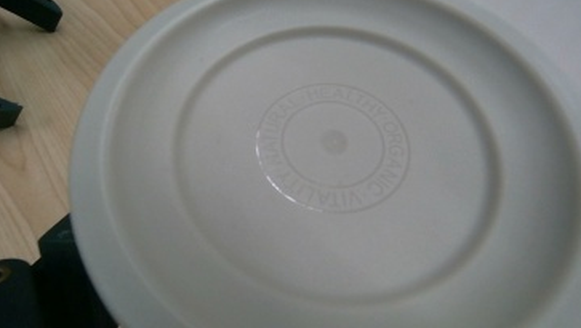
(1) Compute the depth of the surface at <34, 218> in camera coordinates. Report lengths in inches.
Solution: 7.2
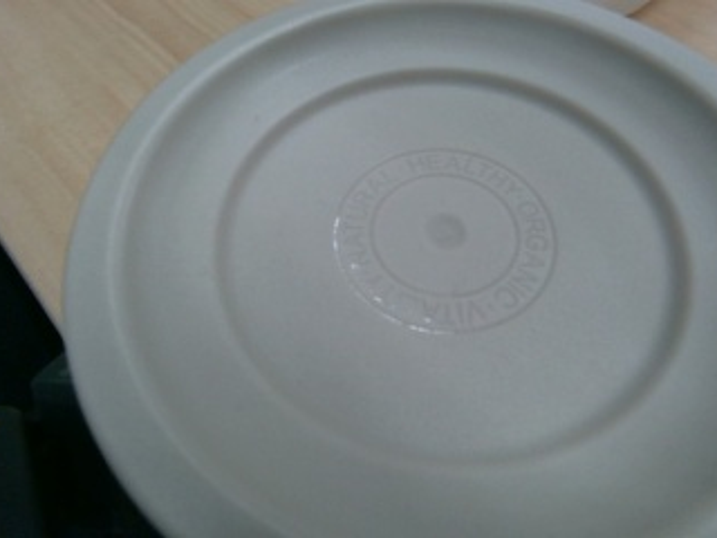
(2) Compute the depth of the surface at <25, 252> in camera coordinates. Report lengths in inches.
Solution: 6.2
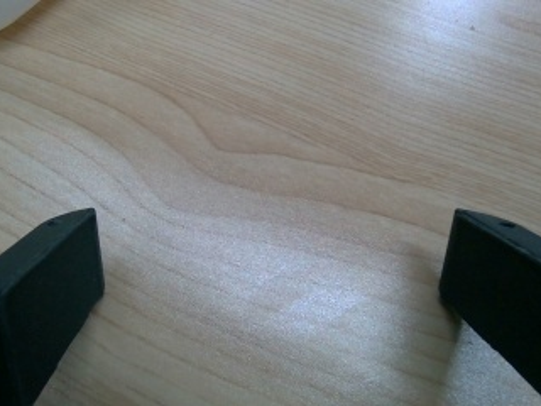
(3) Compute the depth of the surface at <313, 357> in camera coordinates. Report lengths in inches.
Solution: 3.6
